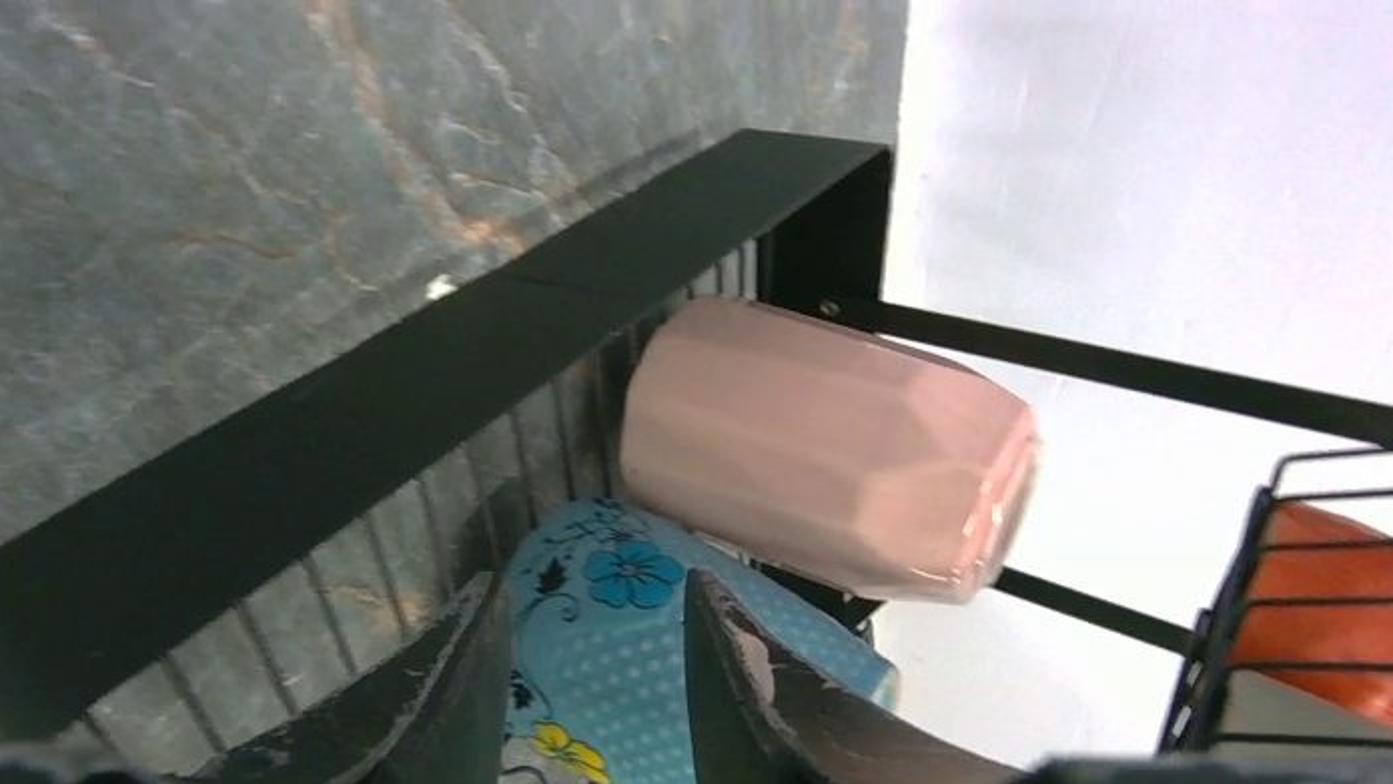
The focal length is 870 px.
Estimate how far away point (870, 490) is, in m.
0.245
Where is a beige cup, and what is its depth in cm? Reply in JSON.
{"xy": [824, 446], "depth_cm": 25.1}
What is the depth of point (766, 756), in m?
0.073
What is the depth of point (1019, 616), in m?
0.647
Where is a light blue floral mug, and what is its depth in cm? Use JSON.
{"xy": [594, 576], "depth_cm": 25.6}
